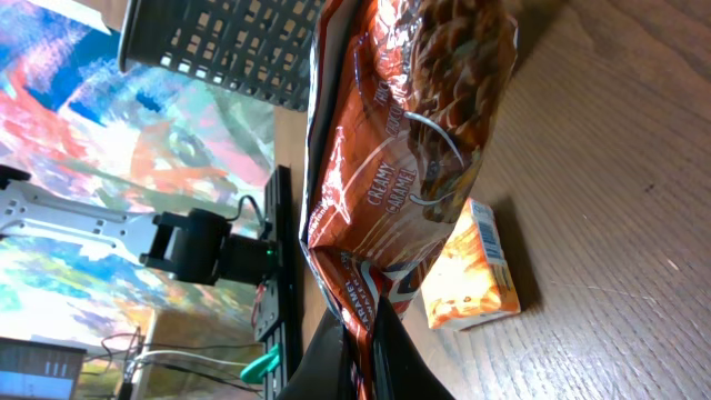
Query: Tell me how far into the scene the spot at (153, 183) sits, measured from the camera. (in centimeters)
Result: Roughly 106.5 cm from the viewpoint.
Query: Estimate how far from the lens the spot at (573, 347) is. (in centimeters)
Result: 17.9 cm.
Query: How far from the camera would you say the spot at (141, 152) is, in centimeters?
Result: That's 99.6 cm.
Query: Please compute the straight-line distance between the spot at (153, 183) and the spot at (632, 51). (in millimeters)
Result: 1144 mm or so.
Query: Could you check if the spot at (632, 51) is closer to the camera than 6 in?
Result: nope
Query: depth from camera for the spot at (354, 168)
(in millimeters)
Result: 80 mm from the camera.
